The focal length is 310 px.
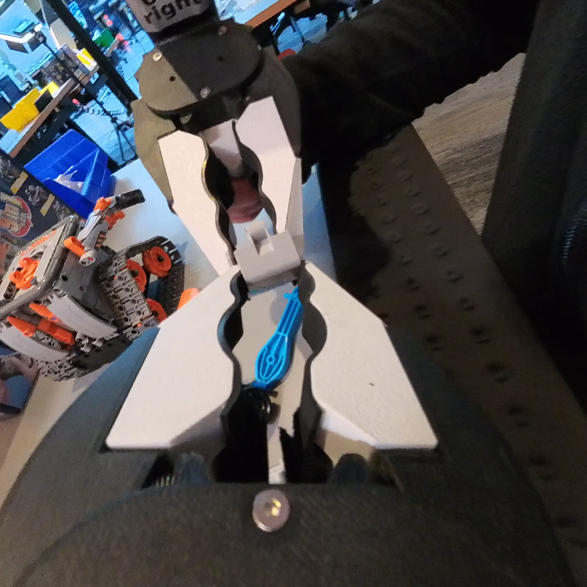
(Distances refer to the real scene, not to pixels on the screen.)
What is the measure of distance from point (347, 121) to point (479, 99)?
1.57 m

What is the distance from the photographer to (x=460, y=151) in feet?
4.32

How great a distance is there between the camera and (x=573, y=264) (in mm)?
154

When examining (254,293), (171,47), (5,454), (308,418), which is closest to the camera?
(308,418)

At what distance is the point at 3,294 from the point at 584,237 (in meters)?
0.40

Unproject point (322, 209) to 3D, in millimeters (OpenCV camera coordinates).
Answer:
(27, -86, 316)

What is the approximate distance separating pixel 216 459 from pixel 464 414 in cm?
19.0

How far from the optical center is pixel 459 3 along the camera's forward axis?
0.840 ft

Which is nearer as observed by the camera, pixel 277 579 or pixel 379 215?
pixel 277 579

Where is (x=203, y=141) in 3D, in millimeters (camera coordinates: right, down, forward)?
(-50, -83, 164)

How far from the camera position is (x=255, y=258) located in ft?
0.40

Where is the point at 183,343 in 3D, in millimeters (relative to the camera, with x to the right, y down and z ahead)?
(-32, 14, 85)

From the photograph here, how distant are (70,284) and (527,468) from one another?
0.32 meters

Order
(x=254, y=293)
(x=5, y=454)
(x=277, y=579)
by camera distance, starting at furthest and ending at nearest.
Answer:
(x=5, y=454), (x=254, y=293), (x=277, y=579)

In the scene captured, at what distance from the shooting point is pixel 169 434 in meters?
0.06

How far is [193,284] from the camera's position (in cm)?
33.6

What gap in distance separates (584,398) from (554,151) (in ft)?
0.41

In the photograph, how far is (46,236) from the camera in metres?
0.28

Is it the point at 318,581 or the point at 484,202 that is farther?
the point at 484,202

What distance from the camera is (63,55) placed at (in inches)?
93.82

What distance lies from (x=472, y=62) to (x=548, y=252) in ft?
0.68

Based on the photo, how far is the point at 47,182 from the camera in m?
0.46
